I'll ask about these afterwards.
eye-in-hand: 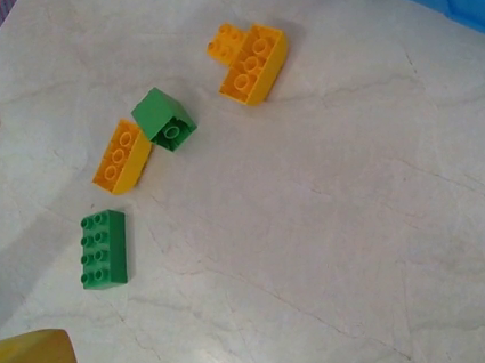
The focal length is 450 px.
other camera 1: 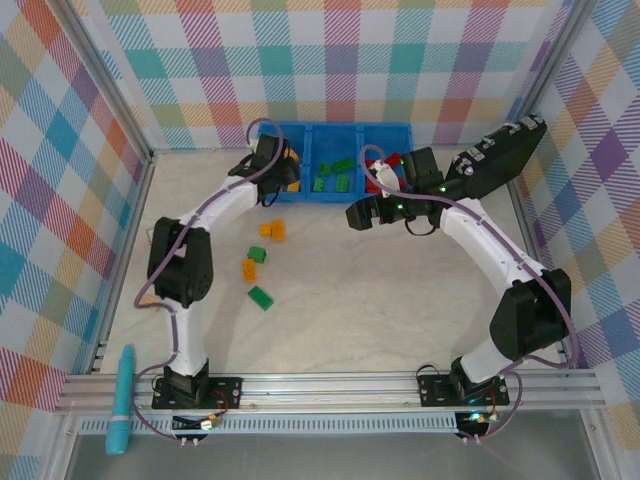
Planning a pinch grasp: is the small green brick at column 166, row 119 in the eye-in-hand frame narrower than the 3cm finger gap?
No
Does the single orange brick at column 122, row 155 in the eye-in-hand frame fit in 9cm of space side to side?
Yes
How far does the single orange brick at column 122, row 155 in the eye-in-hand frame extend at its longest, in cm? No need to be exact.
About 6cm
